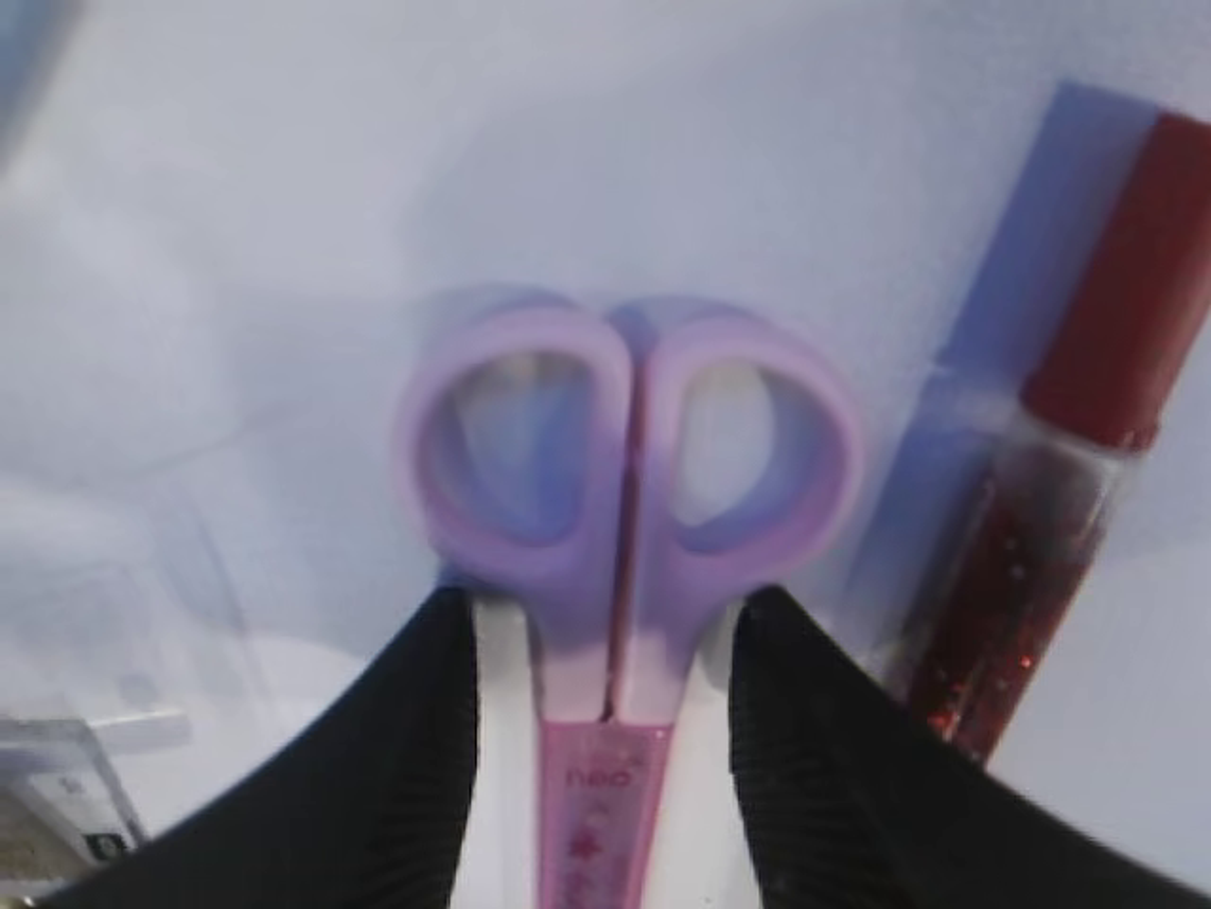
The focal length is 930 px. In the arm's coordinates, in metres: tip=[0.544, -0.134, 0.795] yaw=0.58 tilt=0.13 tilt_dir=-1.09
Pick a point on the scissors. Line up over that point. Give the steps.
Scissors: pixel (615, 476)
Spot straight below the gripper: (600, 613)
Offset right in the image ≈ 0.002 m
Offset up in the image ≈ 0.025 m
Image right, in the arm's axes = (cos(yaw), sin(yaw)) = (cos(0.58), sin(0.58)) = (0.836, 0.548)
Image up, in the arm's axes = (-sin(yaw), cos(yaw)) = (-0.548, 0.836)
Move = offset right × image right + offset up × image up = 0.002 × (0.836, 0.548) + 0.025 × (-0.548, 0.836) = (-0.012, 0.022) m
Goal = tip + move = (0.544, -0.134) + (-0.012, 0.022) = (0.532, -0.112) m
Length of the move = √((-0.012)² + 0.022²) = 0.025 m
Lined up to begin with (within 0.02 m)? 0.025 ≥ 0.02, so no
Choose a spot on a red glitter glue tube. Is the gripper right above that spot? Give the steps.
Red glitter glue tube: pixel (1060, 514)
Spot straight below the gripper: (600, 613)
Offset right in the image ≈ 0.051 m
Offset up in the image ≈ 0.024 m
Image right, in the arm's axes = (cos(yaw), sin(yaw)) = (cos(0.58), sin(0.58)) = (0.836, 0.548)
Image up, in the arm's axes = (-sin(yaw), cos(yaw)) = (-0.548, 0.836)
Move = offset right × image right + offset up × image up = 0.051 × (0.836, 0.548) + 0.024 × (-0.548, 0.836) = (0.029, 0.048) m
Goal = tip + move = (0.544, -0.134) + (0.029, 0.048) = (0.573, -0.086) m
Length of the move = √(0.029² + 0.048²) = 0.056 m
Lined up (within 0.02 m)? 0.056 ≥ 0.02, so no
